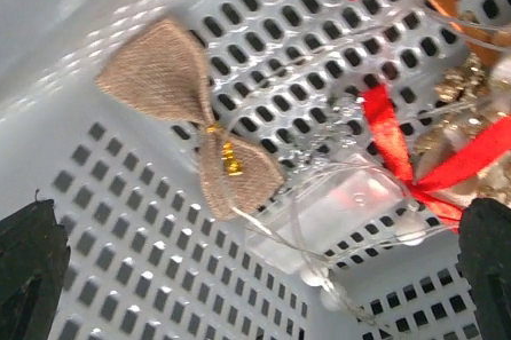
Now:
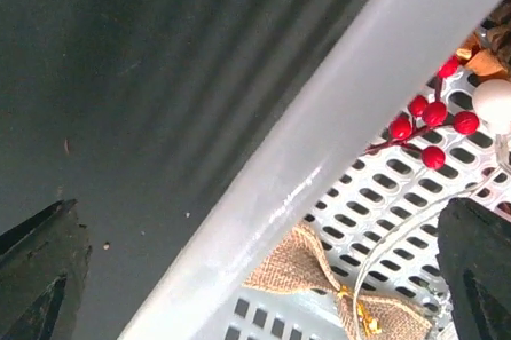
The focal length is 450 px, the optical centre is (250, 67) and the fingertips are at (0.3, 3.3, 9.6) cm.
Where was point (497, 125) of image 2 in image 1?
out of view
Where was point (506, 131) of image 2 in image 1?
out of view
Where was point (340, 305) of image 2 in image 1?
[207, 141]
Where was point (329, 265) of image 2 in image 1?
[208, 96]
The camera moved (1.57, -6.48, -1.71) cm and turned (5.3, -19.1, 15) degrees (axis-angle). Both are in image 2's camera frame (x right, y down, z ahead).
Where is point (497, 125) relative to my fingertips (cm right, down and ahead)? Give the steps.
Same point in image 1: out of view, so can't triangulate
Depth by eye ≈ 15.5 cm
Right of the camera = (x - centre x) · depth / focal length = (497 - 250) · 15.5 / 450 = 8.5 cm
Down from the camera = (y - centre y) · depth / focal length = (125 - 67) · 15.5 / 450 = 2.0 cm
From the fingertips = (right, down, depth) - fingertips = (8.5, 2.0, 15.5) - (0.3, 3.3, 9.6) = (8.2, -1.3, 5.9) cm
Between the fingers? no
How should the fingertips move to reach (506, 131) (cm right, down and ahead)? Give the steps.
Same point in image 1: out of view, so can't triangulate
Depth by eye ≈ 15.7 cm
Right of the camera = (x - centre x) · depth / focal length = (506 - 250) · 15.7 / 450 = 8.9 cm
Down from the camera = (y - centre y) · depth / focal length = (131 - 67) · 15.7 / 450 = 2.2 cm
From the fingertips = (right, down, depth) - fingertips = (8.9, 2.2, 15.7) - (0.3, 3.3, 9.6) = (8.6, -1.1, 6.1) cm
Between the fingers? no
